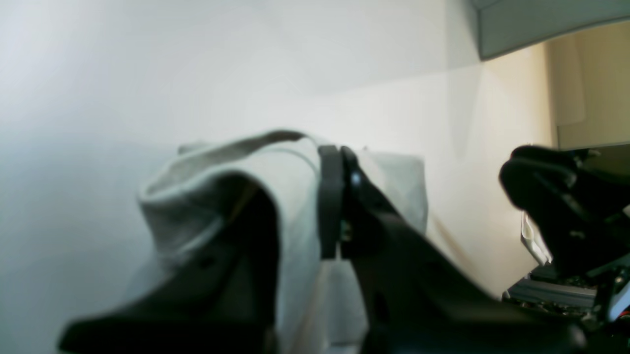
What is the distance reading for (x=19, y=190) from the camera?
120 millimetres

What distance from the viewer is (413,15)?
0.364 m

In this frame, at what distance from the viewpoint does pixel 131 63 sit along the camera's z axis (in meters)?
0.152

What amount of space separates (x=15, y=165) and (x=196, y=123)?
0.085 meters

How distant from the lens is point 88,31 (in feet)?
0.462

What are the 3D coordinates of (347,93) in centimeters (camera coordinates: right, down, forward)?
(2.7, -8.5, 26.4)

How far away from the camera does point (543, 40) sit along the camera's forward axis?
1.515ft

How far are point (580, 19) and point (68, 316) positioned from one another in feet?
2.296

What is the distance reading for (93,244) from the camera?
0.134 meters

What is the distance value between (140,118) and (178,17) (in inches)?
2.85

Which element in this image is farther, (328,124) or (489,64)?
(489,64)

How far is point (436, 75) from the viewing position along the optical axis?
38.9cm

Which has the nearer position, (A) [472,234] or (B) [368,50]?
(B) [368,50]

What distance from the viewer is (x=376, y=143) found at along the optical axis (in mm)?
285

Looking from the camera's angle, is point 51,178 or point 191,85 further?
point 191,85

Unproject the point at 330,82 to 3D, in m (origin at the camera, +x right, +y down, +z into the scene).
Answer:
(0.009, -0.091, 0.250)

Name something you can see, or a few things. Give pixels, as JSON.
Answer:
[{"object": "t-shirt", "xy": [290, 197]}]

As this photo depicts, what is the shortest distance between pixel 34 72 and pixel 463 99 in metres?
0.495
